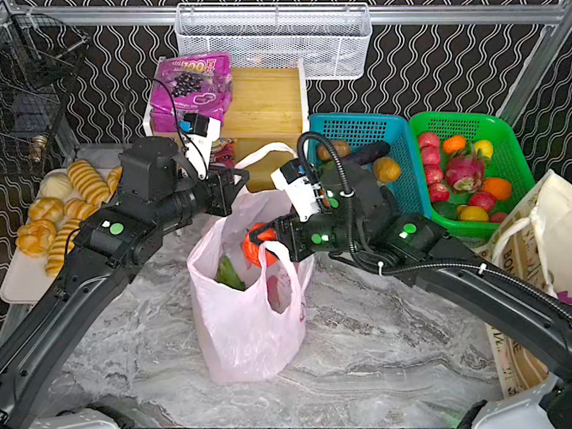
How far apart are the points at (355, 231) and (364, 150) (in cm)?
67.6
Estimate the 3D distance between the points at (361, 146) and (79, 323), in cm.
91.9
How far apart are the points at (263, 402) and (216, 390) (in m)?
0.090
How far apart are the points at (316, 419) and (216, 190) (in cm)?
48.2
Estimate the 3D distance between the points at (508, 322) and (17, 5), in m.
1.058
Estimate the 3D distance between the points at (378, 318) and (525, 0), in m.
0.749
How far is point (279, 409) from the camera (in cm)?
81.0
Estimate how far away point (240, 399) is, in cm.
82.6
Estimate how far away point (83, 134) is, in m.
1.239
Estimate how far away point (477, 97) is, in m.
1.139
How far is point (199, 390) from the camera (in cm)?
83.0
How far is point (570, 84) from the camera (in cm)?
95.1
